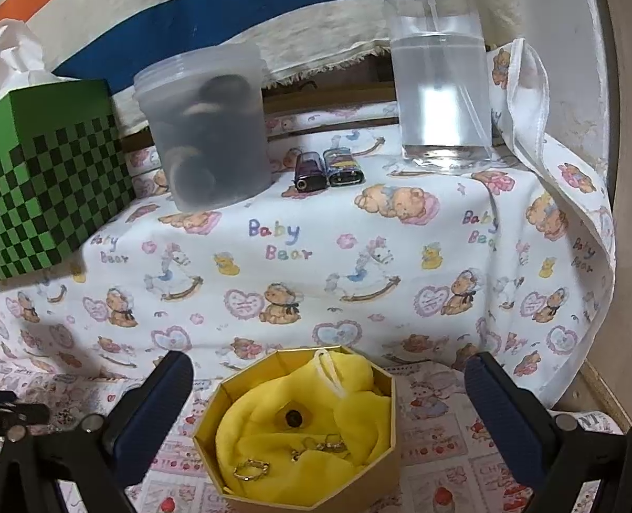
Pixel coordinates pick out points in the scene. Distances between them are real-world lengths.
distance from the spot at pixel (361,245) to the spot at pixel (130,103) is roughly 10 inches
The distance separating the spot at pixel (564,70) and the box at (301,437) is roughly 13 inches.
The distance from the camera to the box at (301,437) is 7 inches.
